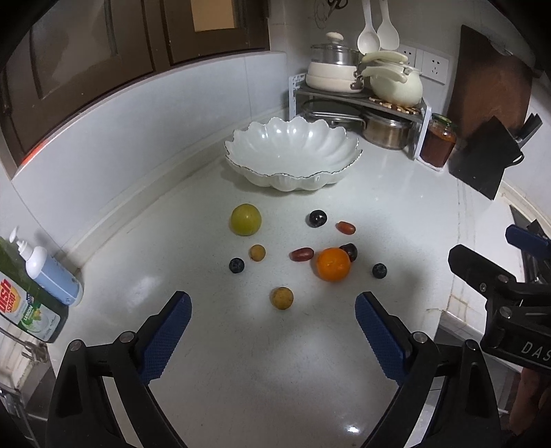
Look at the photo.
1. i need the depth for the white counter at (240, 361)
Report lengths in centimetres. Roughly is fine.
21
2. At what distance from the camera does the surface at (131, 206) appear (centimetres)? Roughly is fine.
37
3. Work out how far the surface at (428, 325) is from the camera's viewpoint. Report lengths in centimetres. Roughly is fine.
21
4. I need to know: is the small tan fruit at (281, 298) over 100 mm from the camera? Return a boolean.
True
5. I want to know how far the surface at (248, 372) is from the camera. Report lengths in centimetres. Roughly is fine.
20
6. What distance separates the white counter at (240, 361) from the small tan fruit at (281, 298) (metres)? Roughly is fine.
0.09
